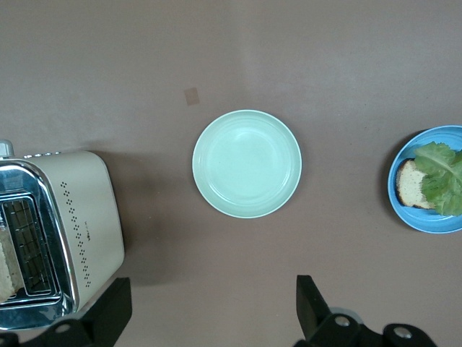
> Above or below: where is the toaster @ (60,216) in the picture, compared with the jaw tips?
above
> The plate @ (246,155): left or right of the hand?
right
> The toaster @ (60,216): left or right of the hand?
left
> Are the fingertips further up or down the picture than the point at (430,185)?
down
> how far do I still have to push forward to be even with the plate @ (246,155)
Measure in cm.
approximately 36.7 centimetres
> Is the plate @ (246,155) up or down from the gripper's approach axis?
up
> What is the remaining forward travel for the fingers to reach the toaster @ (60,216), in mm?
approximately 219 millimetres
